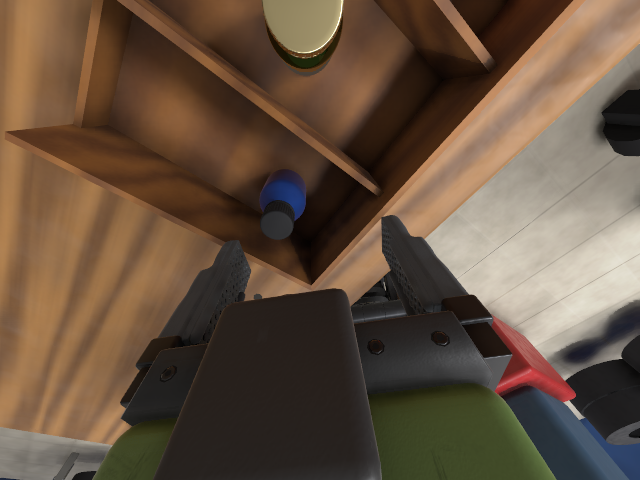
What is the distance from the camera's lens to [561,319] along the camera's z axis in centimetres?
173.2

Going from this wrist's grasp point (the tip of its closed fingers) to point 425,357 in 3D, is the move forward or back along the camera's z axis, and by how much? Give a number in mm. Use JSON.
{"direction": "back", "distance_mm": 99}

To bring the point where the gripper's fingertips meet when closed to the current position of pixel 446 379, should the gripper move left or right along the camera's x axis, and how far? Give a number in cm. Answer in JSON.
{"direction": "right", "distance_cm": 3.5}

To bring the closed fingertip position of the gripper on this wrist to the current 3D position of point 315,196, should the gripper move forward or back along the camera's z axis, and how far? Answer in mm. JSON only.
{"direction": "forward", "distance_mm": 78}

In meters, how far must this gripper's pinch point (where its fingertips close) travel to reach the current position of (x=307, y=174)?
0.095

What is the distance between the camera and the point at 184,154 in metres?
0.210

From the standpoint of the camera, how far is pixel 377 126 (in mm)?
204

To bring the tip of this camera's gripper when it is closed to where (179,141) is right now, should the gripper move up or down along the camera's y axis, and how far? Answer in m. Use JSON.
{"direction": "up", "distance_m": 0.092}

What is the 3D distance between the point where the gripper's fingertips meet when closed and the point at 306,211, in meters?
0.093

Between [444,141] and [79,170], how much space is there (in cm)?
23.2

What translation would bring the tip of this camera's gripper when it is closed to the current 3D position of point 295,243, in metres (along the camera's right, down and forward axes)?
(-0.021, 0.000, 0.083)

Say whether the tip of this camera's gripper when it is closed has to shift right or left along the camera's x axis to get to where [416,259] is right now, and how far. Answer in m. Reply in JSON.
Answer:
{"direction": "right", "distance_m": 0.050}

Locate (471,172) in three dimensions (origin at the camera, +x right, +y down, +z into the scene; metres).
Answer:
(0.157, -0.070, 0.237)

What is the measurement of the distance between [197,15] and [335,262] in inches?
8.10

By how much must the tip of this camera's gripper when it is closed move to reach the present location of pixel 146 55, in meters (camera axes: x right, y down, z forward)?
(-0.125, -0.142, 0.014)

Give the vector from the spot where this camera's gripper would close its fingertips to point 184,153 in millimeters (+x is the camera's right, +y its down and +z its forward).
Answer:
(-119, -83, 51)

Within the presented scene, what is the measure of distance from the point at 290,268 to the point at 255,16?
19.0 cm

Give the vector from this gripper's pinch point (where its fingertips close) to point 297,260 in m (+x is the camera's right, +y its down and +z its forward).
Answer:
(-0.016, 0.016, 0.062)

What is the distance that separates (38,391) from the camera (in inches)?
16.72

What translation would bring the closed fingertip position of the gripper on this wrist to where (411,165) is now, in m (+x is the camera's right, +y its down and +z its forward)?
(0.070, -0.057, 0.004)
